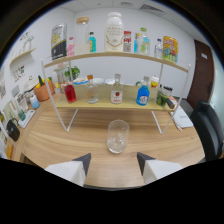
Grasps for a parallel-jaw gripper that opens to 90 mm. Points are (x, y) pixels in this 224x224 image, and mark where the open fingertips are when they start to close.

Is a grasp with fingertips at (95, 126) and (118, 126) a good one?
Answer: No

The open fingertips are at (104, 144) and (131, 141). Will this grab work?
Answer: No

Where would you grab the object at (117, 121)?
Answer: [[105, 131], [131, 134]]

